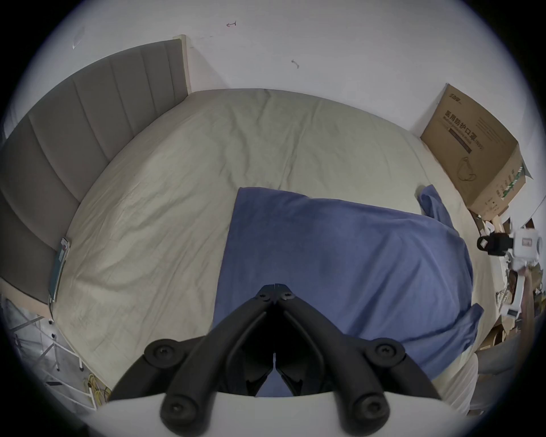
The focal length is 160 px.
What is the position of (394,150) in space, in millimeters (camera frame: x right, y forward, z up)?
(445, 453, 253)

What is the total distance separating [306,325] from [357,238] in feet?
0.719

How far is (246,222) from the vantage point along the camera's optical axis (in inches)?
9.53

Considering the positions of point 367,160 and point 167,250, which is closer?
point 167,250

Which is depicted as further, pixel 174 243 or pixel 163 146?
pixel 163 146

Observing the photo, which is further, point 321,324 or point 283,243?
point 283,243

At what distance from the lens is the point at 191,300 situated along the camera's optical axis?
0.174 metres

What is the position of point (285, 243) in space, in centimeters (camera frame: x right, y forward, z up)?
(1.7, 22.8, -3.5)

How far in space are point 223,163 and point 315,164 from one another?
19.5cm

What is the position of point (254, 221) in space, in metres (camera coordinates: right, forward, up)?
(-0.028, 0.244, -0.003)

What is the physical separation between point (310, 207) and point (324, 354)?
238mm

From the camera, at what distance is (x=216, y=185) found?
27.8cm

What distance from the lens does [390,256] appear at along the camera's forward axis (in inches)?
9.00

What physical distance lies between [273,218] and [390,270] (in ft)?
0.712

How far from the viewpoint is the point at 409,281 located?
206mm

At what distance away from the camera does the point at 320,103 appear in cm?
59.9

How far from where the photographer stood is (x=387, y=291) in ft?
0.645

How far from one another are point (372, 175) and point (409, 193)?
124 millimetres

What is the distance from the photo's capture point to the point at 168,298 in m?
0.170

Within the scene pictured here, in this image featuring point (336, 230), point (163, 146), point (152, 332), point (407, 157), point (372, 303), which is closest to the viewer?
point (152, 332)

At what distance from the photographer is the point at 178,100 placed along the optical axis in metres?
0.570

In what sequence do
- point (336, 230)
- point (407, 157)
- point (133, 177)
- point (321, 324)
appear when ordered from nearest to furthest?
1. point (321, 324)
2. point (336, 230)
3. point (133, 177)
4. point (407, 157)

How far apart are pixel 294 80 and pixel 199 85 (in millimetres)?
528
